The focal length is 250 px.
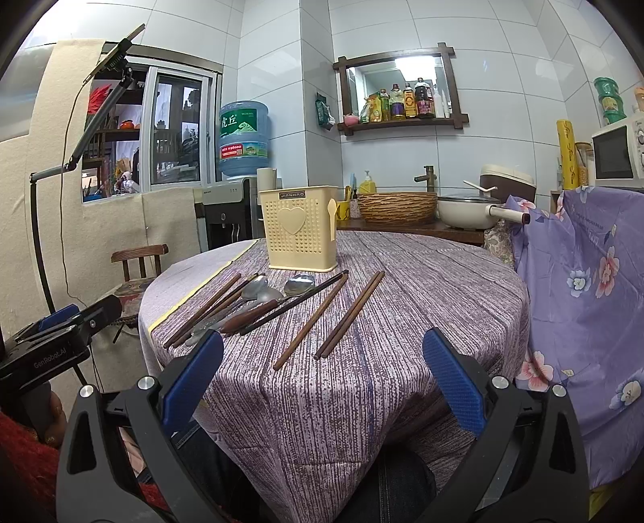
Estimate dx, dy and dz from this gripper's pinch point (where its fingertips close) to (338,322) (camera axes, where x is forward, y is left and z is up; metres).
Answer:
(0.144, -0.016, -0.034)

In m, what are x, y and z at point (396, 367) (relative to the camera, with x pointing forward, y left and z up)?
(0.185, -0.061, -0.090)

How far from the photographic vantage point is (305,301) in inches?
13.16

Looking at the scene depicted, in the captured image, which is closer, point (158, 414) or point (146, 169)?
point (158, 414)

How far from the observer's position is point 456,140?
110.9 cm

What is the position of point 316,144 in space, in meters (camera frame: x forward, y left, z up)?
(1.208, 0.033, 0.606)

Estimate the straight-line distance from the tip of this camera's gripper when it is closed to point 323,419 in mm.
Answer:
95

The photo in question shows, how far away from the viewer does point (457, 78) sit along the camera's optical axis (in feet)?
3.213

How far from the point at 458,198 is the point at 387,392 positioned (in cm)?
86.3

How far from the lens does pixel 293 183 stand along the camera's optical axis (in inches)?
47.79

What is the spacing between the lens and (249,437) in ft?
0.613

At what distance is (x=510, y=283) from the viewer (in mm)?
317

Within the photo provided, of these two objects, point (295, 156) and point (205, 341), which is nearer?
point (205, 341)

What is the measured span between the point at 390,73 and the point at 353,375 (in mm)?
1622

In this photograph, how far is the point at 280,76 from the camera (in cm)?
108.1

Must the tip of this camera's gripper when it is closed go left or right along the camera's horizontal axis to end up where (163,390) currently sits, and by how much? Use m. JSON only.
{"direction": "left", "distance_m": 0.055}

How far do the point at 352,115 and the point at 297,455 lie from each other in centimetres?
154.3

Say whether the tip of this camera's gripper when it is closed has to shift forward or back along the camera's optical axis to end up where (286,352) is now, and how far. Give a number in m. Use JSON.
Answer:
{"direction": "forward", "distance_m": 0.089}

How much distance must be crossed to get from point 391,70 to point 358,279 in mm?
1449

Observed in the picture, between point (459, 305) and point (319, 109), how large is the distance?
48.92 inches

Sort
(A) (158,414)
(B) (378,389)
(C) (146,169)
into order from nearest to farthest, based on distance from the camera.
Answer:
(A) (158,414), (B) (378,389), (C) (146,169)

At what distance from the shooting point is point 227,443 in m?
0.197

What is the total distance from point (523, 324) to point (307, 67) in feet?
4.710

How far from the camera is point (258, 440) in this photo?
0.185 meters

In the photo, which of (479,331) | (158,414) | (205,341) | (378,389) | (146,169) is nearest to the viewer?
(158,414)

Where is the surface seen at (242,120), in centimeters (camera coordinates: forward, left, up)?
(100.5, 38.5, 66.3)
